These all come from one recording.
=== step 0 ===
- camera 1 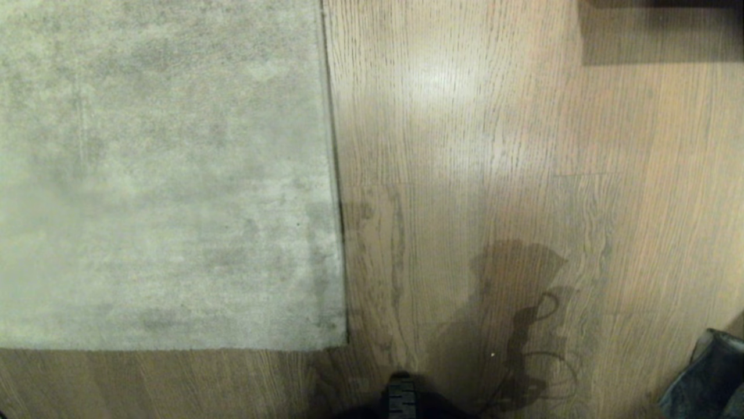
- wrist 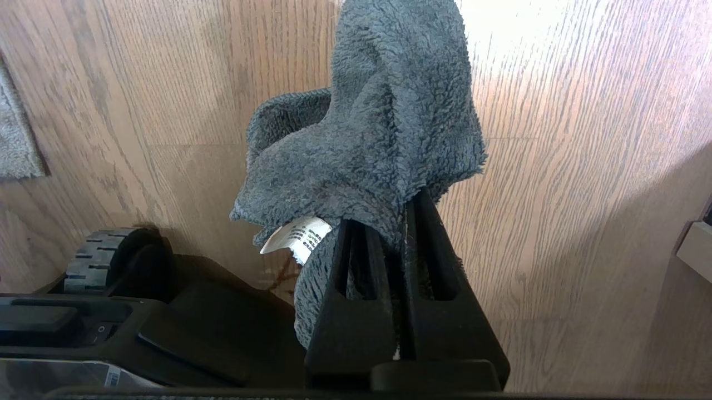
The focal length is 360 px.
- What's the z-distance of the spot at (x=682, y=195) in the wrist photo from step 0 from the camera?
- 49.3 cm from the camera.
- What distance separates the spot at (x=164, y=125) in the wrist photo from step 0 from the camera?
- 45.6 cm or so.
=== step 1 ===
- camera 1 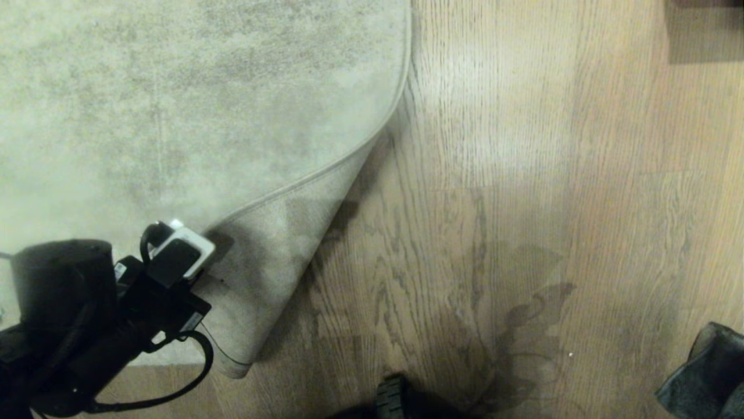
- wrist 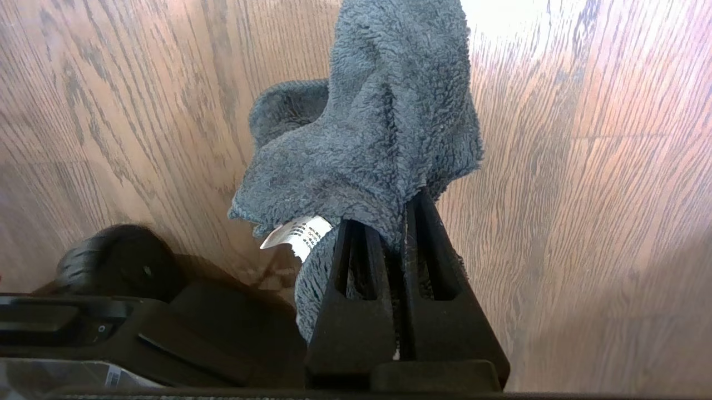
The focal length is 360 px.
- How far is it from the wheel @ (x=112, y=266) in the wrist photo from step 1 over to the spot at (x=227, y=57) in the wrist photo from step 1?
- About 29.1 cm.
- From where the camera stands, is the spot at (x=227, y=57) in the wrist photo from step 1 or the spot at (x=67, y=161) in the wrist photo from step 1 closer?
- Looks like the spot at (x=227, y=57) in the wrist photo from step 1.
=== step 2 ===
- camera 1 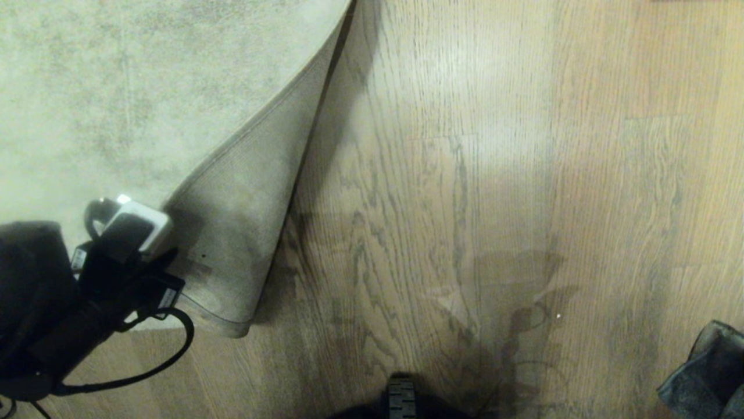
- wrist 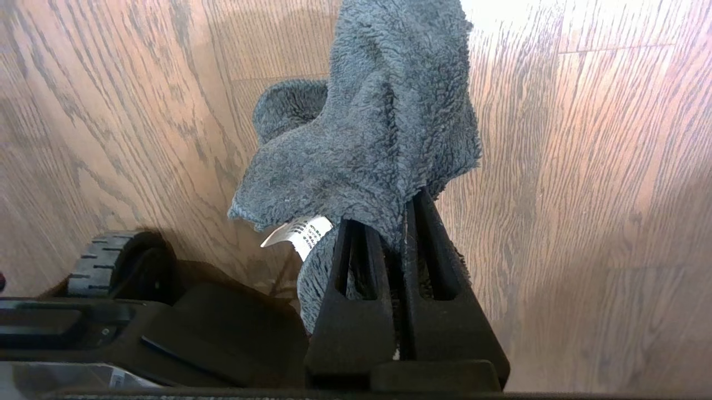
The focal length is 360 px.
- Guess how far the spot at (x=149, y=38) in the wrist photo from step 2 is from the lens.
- I'd say 40.6 cm.
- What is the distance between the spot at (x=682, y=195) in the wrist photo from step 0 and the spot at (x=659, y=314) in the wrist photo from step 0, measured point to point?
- I'd say 22.2 cm.
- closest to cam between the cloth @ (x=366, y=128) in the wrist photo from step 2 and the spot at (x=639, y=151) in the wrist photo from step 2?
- I'd say the cloth @ (x=366, y=128) in the wrist photo from step 2.
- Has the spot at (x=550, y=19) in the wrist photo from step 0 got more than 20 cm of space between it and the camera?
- Yes.
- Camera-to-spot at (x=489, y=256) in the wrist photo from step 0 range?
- It's 53.4 cm away.
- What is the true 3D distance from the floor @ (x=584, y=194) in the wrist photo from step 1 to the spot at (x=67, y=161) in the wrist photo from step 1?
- Estimated: 69.9 cm.
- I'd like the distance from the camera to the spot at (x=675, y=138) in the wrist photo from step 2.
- It's about 44.6 cm away.
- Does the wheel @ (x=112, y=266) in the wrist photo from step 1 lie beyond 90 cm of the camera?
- No.
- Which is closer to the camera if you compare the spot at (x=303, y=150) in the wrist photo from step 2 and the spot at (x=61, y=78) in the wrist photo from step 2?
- Should be the spot at (x=303, y=150) in the wrist photo from step 2.
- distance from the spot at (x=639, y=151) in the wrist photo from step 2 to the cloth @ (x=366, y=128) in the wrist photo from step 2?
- I'd say 49.8 cm.
